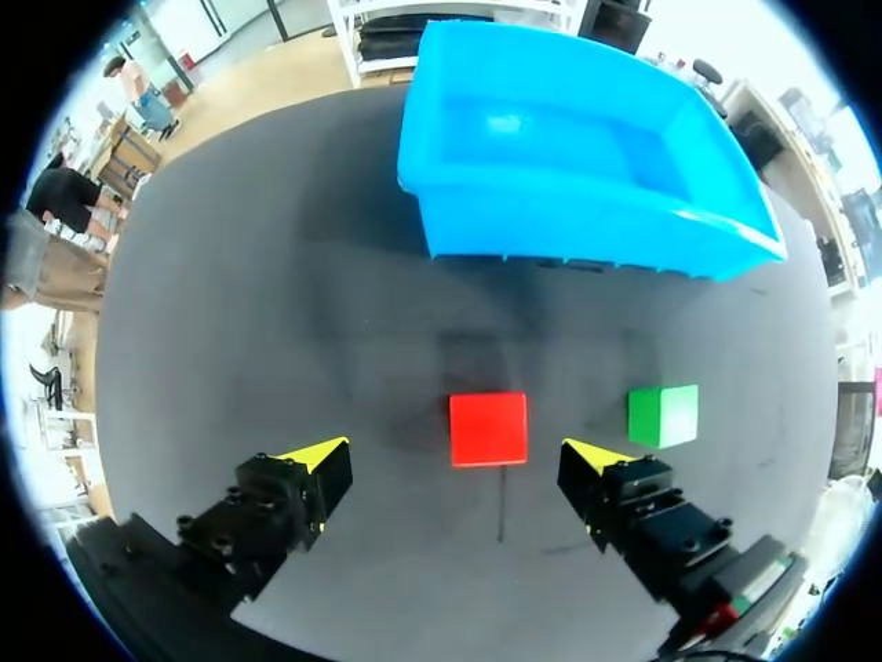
Question: How much is the width of the red cube at column 488, row 421? (Unit: centimetres)
Answer: 3.0

Question: How far apart, point to point, are the blue plastic box at column 549, row 145 and the green cube at column 663, row 414? (Unit: centimetres)
Answer: 17.8

